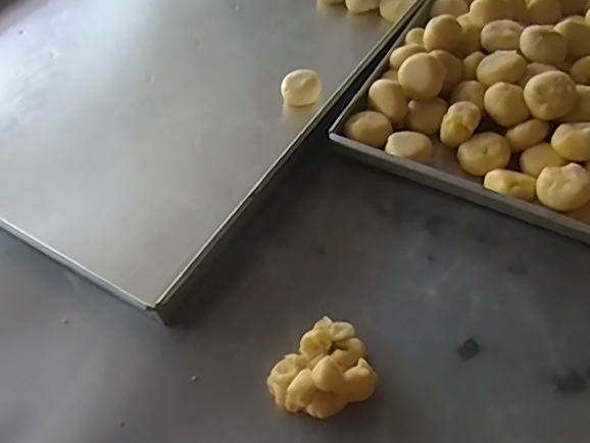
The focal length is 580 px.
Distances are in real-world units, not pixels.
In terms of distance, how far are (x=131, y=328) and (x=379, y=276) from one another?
0.196m

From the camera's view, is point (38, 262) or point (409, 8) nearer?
point (38, 262)

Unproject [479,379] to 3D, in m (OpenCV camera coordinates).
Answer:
(0.128, 0.110, 0.406)

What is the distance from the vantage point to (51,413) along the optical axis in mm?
408

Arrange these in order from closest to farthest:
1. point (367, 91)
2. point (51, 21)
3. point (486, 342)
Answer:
point (486, 342), point (367, 91), point (51, 21)

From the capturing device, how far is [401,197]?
1.653ft

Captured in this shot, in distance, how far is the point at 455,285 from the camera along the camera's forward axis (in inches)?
17.86

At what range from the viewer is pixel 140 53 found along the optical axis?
2.126ft

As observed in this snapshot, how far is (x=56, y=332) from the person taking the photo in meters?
0.452

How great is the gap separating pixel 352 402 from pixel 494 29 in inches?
15.28

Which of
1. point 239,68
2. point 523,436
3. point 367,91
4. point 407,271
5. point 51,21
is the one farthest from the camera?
point 51,21

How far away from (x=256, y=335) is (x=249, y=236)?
0.294 ft

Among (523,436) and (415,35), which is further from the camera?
(415,35)

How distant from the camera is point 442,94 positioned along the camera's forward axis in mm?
552

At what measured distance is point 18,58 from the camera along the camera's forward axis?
2.141 ft

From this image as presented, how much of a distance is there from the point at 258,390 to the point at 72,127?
35.7 cm

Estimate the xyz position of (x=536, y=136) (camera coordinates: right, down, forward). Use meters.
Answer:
(0.208, -0.073, 0.503)

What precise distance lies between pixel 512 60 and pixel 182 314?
36.9 cm

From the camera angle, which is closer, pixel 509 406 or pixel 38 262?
pixel 509 406

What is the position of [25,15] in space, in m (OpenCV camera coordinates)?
(-0.330, -0.251, 0.714)

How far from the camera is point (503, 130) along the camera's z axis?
522 millimetres

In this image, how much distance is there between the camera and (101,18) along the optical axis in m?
0.690

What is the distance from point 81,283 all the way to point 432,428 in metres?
0.296
